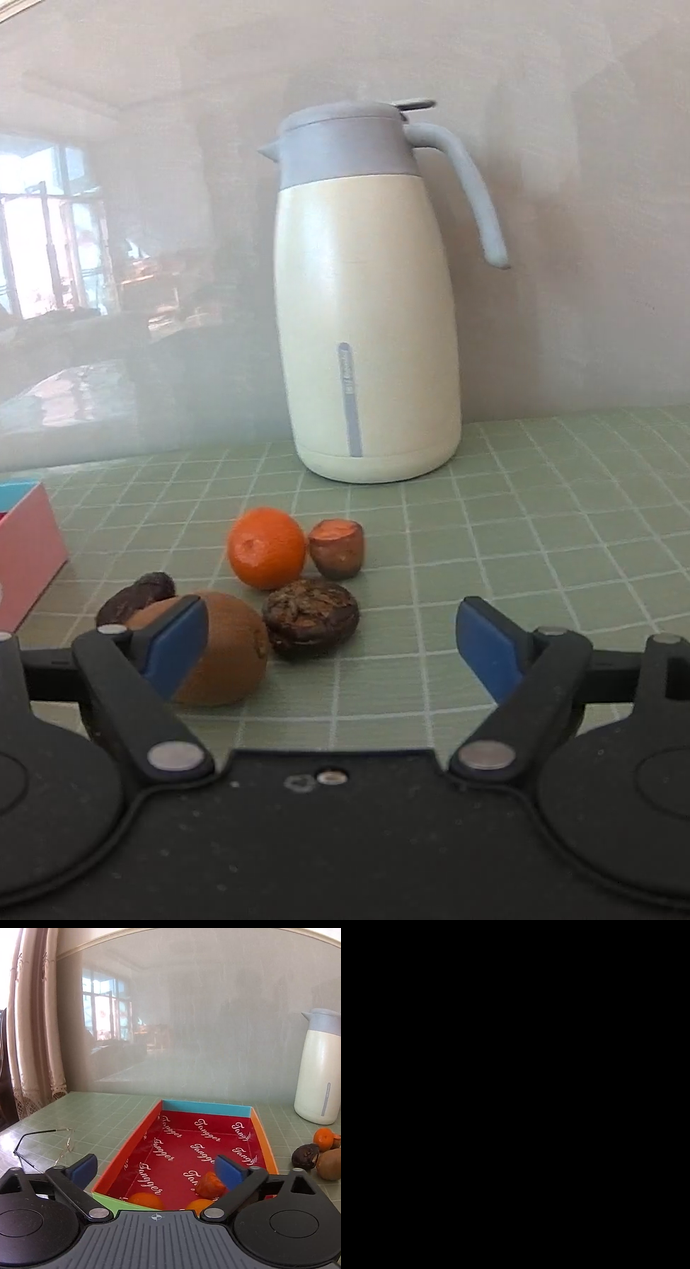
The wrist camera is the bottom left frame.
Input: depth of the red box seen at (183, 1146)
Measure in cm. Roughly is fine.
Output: 30cm.
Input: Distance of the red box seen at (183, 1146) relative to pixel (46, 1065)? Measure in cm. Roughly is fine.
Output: It comes to 55cm.
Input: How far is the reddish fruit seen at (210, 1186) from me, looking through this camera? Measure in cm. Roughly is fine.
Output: Estimated at 19cm.
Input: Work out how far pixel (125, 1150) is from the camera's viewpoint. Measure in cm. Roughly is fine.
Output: It's roughly 21cm from the lens.
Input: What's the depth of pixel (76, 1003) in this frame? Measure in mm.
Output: I'd estimate 551mm.
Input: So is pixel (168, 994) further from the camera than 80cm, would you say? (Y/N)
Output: N.
